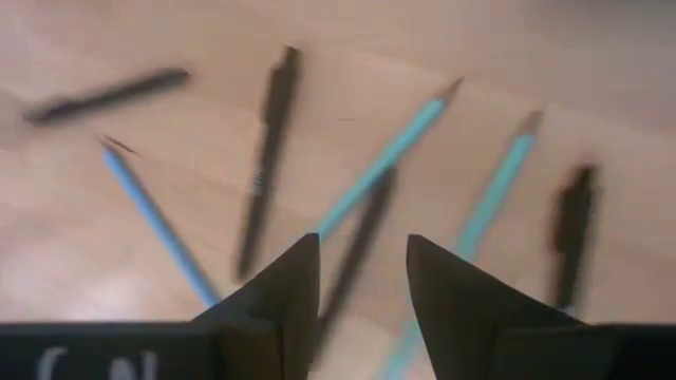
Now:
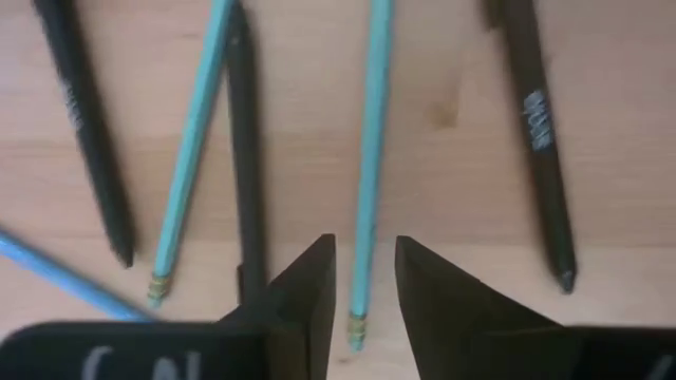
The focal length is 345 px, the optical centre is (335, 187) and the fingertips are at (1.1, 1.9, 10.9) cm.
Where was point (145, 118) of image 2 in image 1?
[297, 200]
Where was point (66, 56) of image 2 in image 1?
[269, 151]
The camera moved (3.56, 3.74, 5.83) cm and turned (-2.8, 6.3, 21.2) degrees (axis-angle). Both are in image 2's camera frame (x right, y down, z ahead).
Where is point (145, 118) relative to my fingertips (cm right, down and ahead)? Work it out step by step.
Same point in image 1: (297, 200)
Lens distortion: small
Without the rotation = (297, 200) rotated by (2.8, -6.3, -21.2) degrees = (263, 204)
Shift in x = 263 - 145 = 118 px
Pixels from centre = 263 - 335 = -72 px
Depth = (focal length * move right - pixels from centre * move ahead) / shift = (345 * 3.56 - (-72) * 5.83) / 118 = (1228.2 - (-419.76)) / 118 = 1647.96 / 118 = 14.0 cm
Right of the camera = (x - centre x) * depth / focal length = (145 - 335) * 14.0 / 345 = -7.7 cm
Down from the camera = (y - centre y) * depth / focal length = (118 - 187) * 14.0 / 345 = -2.8 cm
From the fingertips = (right, down, depth) - fingertips = (-7.7, -2.8, 14.0) - (1.1, 1.9, 10.9) = (-8.8, -4.7, 3.1) cm
Between the fingers? no
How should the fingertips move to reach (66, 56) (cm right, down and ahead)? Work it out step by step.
Same point in image 1: (269, 151)
Lens distortion: small
Without the rotation = (269, 151) rotated by (2.8, -6.3, -21.2) degrees = (217, 167)
Shift in x = 217 - 66 = 151 px
Pixels from centre = 217 - 335 = -118 px
Depth = (focal length * move right - pixels from centre * move ahead) / shift = (345 * 3.56 - (-118) * 5.83) / 151 = (1228.2 - (-687.94)) / 151 = 1916.14 / 151 = 12.7 cm
Right of the camera ≈ -10.1 cm
Down from the camera ≈ -4.9 cm
From the fingertips = (right, down, depth) - fingertips = (-10.1, -4.9, 12.7) - (1.1, 1.9, 10.9) = (-11.2, -6.8, 1.8) cm
Between the fingers? no
